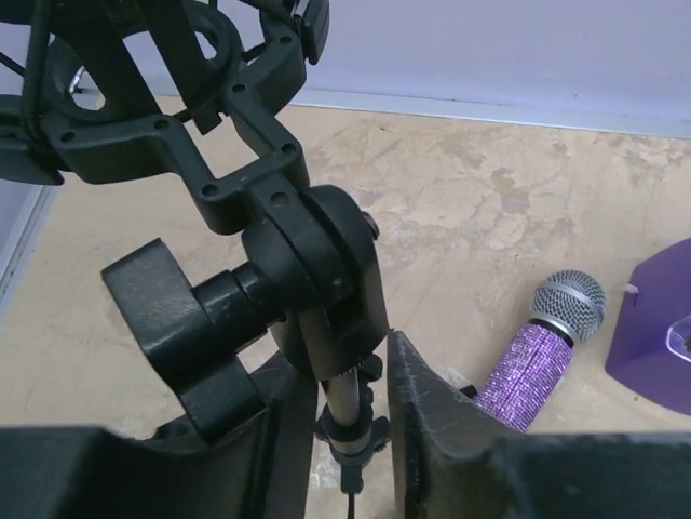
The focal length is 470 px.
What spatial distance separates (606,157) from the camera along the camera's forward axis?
0.41 metres

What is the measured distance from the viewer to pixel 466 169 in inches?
16.24

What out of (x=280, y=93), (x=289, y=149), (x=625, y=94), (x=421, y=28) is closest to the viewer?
(x=289, y=149)

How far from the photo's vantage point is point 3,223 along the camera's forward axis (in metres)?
0.44

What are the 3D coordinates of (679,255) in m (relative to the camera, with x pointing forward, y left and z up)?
(0.306, -0.233, 0.003)

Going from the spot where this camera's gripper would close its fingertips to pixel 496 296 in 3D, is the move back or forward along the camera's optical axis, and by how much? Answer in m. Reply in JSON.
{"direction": "forward", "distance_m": 0.214}

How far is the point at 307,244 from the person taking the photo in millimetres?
96

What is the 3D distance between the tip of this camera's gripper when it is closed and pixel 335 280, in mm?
55

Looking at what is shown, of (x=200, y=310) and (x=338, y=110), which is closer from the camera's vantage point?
(x=200, y=310)

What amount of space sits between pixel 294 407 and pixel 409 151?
14.12 inches

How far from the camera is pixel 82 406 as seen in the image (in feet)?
1.14

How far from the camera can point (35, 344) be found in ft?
1.21

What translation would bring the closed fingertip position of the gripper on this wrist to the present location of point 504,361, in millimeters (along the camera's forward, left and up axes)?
(160, -106, -44)

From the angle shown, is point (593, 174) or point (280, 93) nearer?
point (280, 93)

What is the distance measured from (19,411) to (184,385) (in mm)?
344

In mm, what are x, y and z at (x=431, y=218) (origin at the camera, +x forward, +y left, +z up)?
(394, -74, 35)

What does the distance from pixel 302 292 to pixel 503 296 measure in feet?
0.98

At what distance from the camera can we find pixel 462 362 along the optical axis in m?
0.34

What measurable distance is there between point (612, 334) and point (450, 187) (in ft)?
0.58

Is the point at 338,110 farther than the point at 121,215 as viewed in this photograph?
Yes

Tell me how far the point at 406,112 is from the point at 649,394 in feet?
1.03

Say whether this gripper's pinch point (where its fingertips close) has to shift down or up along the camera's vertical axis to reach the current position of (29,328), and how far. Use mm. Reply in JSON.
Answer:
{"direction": "down", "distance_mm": 28}

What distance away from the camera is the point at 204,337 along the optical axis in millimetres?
88

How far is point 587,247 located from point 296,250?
13.81 inches

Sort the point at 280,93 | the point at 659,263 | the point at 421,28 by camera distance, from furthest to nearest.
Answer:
the point at 421,28 → the point at 659,263 → the point at 280,93

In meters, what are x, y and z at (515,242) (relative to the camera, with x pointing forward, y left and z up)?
(0.380, -0.143, 0.014)

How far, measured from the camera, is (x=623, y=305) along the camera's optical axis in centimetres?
34.8
